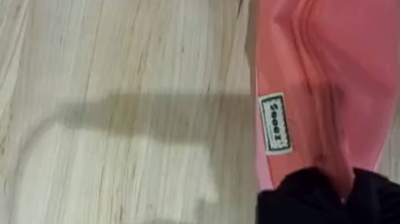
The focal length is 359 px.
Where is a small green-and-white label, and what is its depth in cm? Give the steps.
Pixel: (274, 123)
Edges: (270, 94), (279, 153)
Size in the image = sqrt((279 - 270)^2 + (153 - 94)^2) = 60 px
Physical size ≈ 3.4 cm
Depth = focal length * physical size / size in the image = 359 * 3.4 / 60 = 20.3 cm
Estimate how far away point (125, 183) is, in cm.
24.6
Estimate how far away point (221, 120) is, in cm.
25.3
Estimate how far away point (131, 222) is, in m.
0.247
